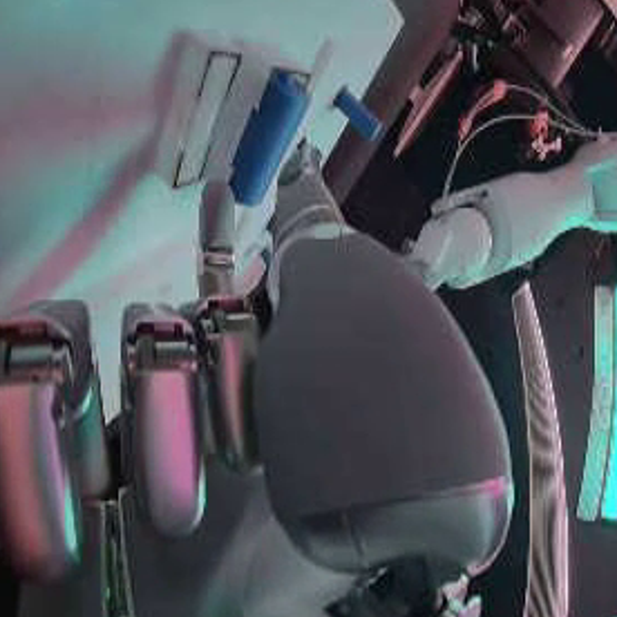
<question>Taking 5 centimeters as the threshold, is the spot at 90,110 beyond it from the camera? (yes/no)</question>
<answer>Yes.</answer>
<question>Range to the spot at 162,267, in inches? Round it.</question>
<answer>The camera is 7 inches from the spot at 162,267.</answer>
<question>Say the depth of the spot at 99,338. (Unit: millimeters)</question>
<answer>166 millimeters, roughly.</answer>
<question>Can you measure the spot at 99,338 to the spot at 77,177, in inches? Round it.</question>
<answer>They're about 4 inches apart.</answer>
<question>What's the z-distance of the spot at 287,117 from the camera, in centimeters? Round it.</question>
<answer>It's 13 centimeters away.</answer>
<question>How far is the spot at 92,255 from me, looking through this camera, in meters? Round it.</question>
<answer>About 0.12 meters from the camera.</answer>
